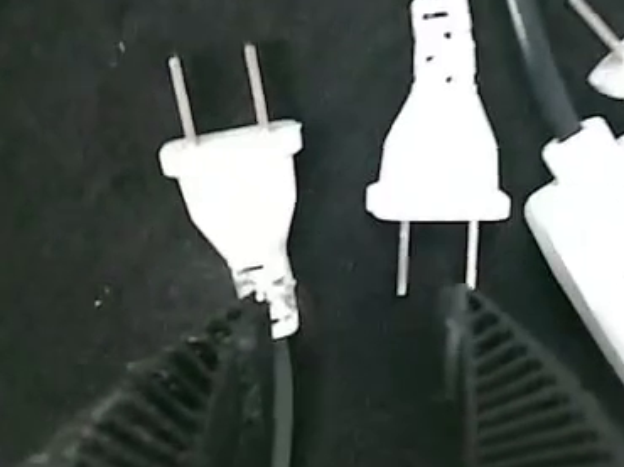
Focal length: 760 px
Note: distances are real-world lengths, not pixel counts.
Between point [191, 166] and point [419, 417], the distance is 70 millimeters.
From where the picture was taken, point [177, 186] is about 142 millimeters away.
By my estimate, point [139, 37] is 134 millimeters from the camera.
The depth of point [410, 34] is 135 millimeters.
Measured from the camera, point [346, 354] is 153 millimeters away.
